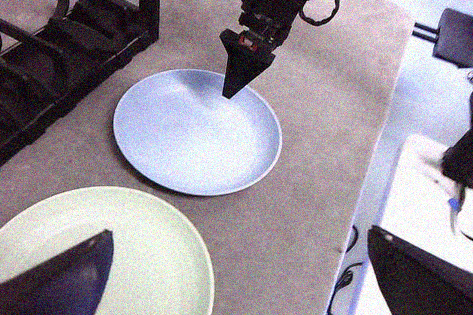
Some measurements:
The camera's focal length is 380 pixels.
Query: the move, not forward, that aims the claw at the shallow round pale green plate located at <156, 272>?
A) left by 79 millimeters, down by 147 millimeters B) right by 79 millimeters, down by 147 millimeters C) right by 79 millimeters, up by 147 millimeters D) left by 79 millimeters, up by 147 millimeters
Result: A) left by 79 millimeters, down by 147 millimeters
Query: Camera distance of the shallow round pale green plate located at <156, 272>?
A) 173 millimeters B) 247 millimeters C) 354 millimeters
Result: C) 354 millimeters
